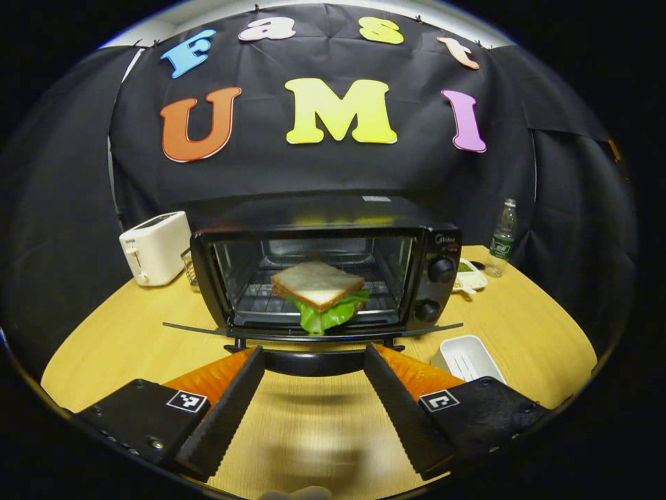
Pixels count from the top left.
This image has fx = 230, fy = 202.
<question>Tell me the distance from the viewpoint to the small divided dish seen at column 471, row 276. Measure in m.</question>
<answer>About 0.415 meters.</answer>
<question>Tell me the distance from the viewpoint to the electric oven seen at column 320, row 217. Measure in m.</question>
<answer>About 0.254 meters.</answer>
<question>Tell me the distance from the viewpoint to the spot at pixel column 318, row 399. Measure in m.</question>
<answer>About 0.199 meters.</answer>
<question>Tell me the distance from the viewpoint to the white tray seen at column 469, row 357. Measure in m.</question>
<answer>About 0.230 meters.</answer>
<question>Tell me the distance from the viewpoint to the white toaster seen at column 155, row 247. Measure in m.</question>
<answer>About 0.359 meters.</answer>
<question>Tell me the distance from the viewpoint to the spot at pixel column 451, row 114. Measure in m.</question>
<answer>About 0.528 meters.</answer>
